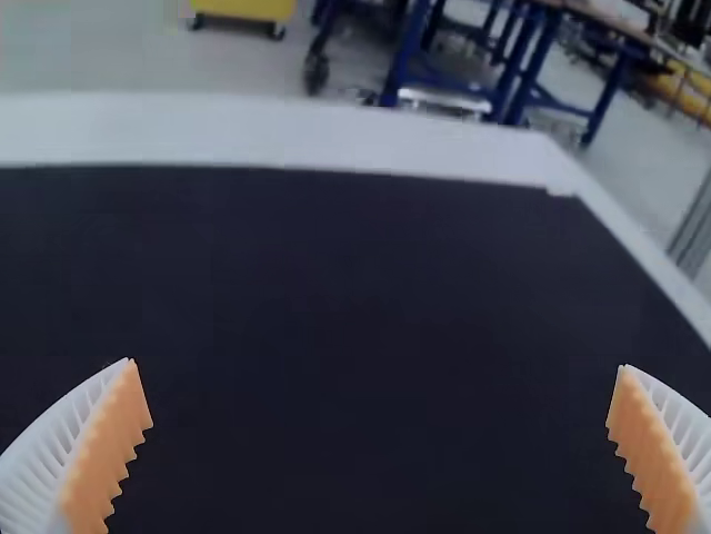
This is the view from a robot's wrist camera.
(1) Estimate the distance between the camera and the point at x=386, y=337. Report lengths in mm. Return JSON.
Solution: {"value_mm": 606}
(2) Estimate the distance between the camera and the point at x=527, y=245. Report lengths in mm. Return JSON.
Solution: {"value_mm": 861}
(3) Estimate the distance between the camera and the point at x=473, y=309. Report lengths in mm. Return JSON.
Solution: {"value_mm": 693}
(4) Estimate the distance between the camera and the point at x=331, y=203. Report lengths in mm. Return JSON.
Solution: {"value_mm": 782}
